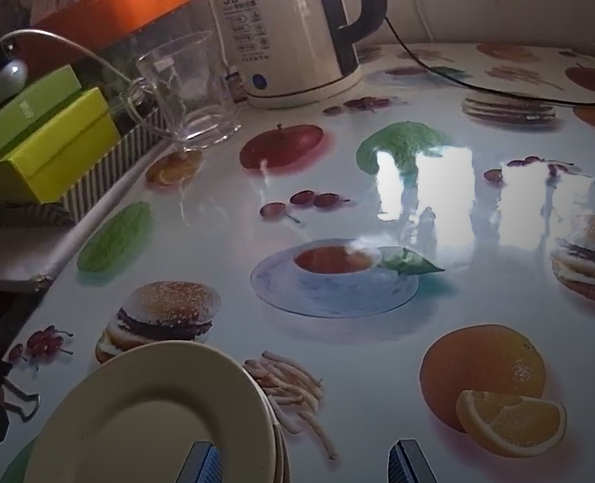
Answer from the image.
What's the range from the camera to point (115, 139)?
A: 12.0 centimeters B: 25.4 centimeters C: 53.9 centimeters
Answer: C
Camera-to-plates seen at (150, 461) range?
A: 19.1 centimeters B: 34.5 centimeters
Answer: A
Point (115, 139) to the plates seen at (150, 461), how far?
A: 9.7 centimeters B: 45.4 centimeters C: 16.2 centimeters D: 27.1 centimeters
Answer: B
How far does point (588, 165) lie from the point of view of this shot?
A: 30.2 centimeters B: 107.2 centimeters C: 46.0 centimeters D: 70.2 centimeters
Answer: A
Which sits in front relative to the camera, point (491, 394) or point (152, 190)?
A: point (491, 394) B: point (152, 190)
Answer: A
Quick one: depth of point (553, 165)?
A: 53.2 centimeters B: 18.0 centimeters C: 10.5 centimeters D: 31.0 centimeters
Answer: D
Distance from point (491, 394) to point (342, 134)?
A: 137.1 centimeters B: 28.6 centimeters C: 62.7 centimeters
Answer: B
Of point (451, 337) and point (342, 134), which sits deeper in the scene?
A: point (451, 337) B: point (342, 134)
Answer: B
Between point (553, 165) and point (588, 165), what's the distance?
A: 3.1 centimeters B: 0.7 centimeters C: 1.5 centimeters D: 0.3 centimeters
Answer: A
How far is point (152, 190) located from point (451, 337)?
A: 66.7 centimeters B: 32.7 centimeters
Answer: B
